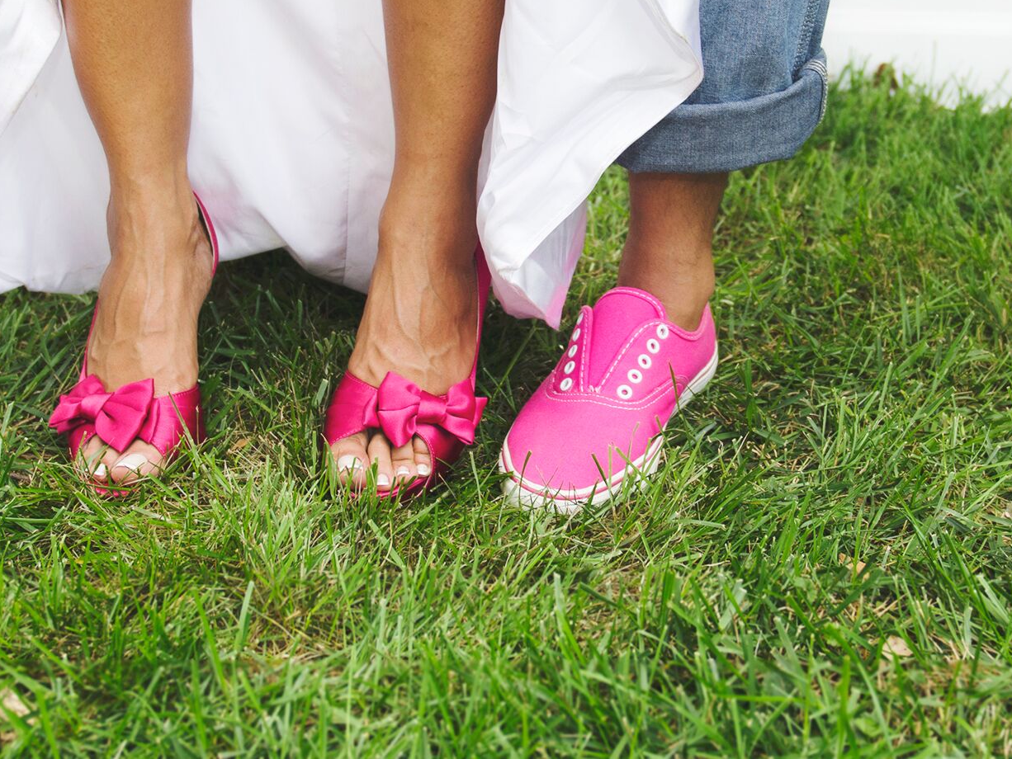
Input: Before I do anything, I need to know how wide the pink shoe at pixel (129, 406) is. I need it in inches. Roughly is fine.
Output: Around 3 in.
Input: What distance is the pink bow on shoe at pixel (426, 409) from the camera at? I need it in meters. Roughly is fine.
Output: Around 1.18 m.
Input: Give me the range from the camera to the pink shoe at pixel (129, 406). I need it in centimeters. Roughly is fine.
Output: Around 119 cm.
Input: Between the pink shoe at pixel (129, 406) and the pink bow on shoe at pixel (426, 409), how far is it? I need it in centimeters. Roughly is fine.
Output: Around 19 cm.
